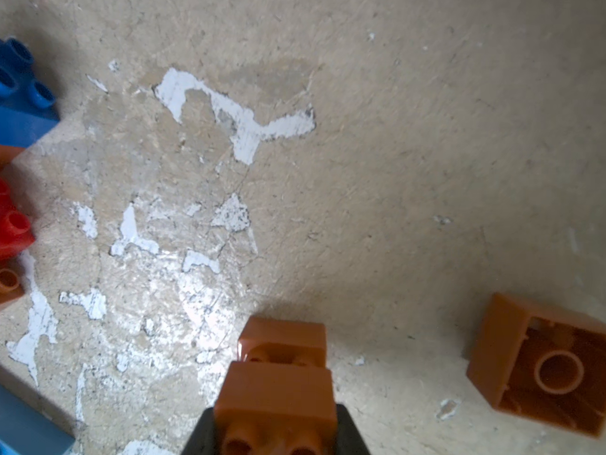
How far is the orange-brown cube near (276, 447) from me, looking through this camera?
79 millimeters
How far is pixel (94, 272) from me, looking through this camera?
128 millimeters
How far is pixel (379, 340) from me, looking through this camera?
127 millimeters
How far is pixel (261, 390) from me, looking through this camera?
85 millimeters
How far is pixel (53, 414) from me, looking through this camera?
137 millimeters
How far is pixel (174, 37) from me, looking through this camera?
117 millimeters
